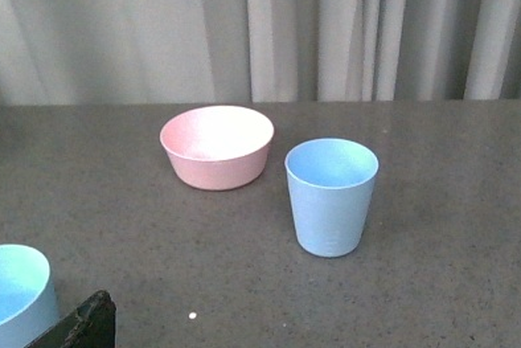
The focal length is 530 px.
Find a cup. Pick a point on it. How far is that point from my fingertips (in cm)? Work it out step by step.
Where the fingertips would meet: pixel (328, 303), depth ≈ 10.0 cm
Cup: pixel (332, 172), depth ≈ 47.3 cm
Forward = object depth - fingertip depth = 47.3 - 10.0 = 37.3 cm
Right of the fingertips ≈ 3.3 cm
Down from the fingertips ≈ -3.4 cm
Distance = sqrt(forward^2 + right^2 + down^2) = sqrt(37.3^2 + 3.3^2 + (-3.4)^2) = 37.6 cm
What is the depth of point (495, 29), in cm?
67.5
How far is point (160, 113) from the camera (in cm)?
70.8
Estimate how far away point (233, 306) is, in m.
0.412
